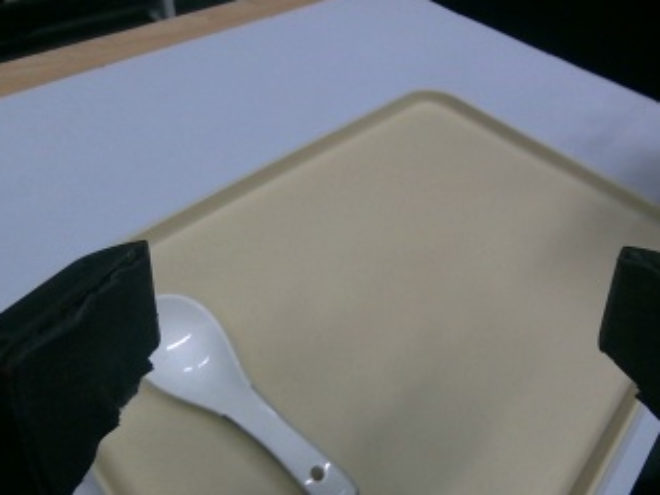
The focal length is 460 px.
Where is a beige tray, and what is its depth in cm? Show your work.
Pixel: (395, 266)
Endpoints: (222, 192), (627, 415)
Apparent size = √((627 - 222)² + (415 - 192)²) = 462 px
Actual size ≈ 27.0 cm
Depth = focal length · actual size / apparent size = 460 · 27.0 / 462 = 26.9 cm
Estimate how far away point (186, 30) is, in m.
0.49
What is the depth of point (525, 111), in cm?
42.9
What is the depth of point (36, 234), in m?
0.28
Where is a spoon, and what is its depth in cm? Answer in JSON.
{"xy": [199, 374], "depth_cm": 22.3}
